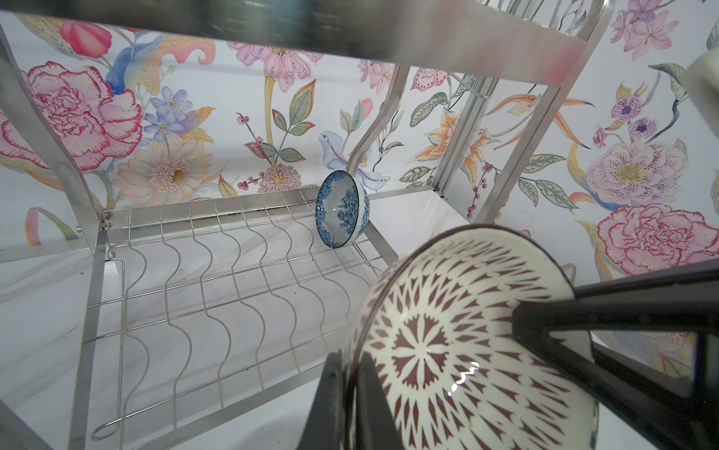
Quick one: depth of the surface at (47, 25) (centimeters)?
28.4 centimeters
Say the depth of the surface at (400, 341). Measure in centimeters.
13.8 centimeters
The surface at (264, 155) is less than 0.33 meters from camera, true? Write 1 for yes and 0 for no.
0
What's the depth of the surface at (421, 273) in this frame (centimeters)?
13.5 centimeters
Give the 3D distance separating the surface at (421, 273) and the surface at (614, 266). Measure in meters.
0.602 meters
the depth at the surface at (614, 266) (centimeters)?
53.9 centimeters
